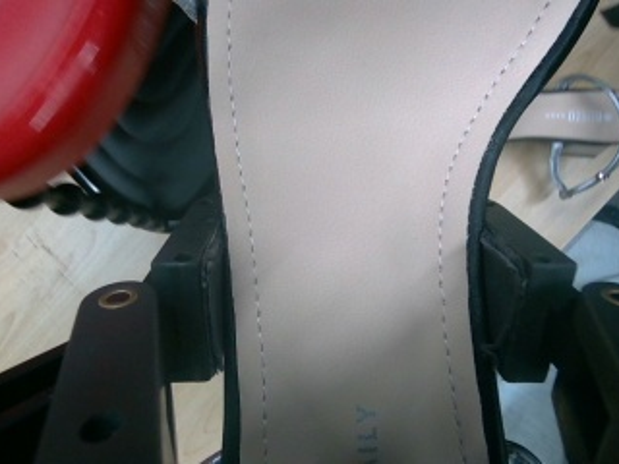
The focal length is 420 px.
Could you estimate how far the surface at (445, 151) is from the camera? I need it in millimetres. 85 millimetres.
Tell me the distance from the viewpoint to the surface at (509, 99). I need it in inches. 3.2 inches.
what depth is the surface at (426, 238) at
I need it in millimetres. 88 millimetres.
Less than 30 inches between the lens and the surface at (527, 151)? Yes.
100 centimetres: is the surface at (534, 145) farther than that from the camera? No.
